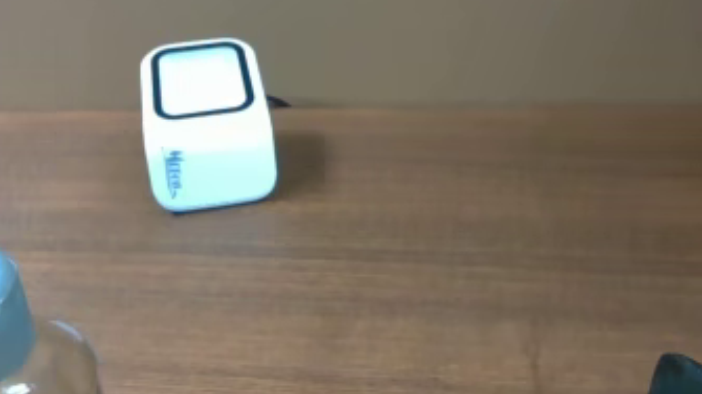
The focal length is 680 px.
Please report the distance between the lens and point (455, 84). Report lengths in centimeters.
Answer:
61.4 cm
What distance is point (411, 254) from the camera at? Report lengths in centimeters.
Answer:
43.6 cm
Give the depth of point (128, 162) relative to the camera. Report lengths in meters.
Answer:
0.555 m
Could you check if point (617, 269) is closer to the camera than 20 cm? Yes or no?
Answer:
no
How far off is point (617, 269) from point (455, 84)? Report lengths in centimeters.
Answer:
25.1 cm
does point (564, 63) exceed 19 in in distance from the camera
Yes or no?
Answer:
yes
